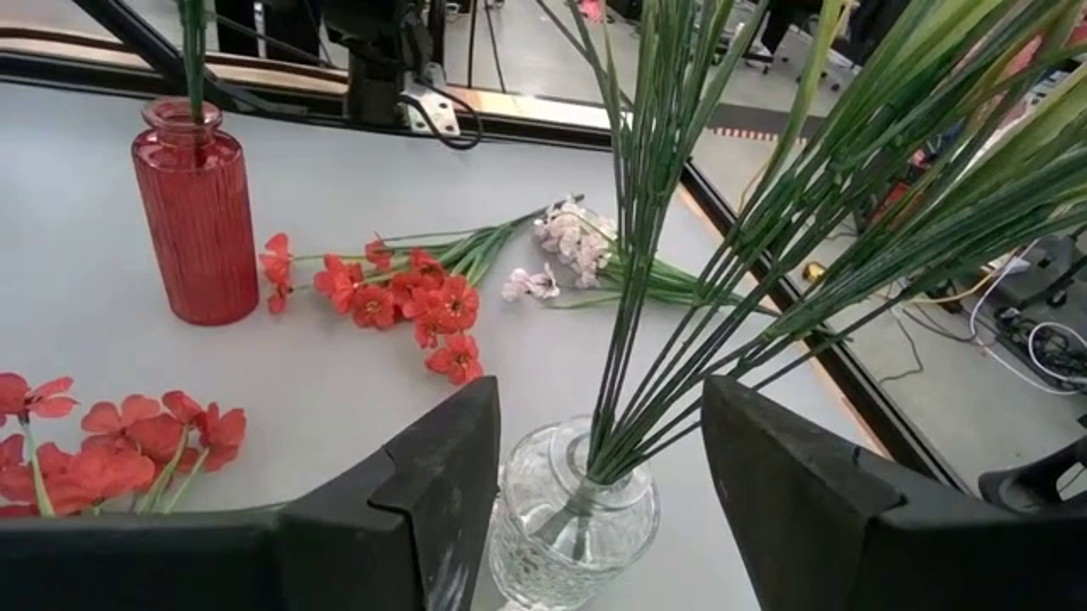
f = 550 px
Input: What depth does the camera see the red vase at?
Output: Roughly 28.5 cm from the viewpoint.
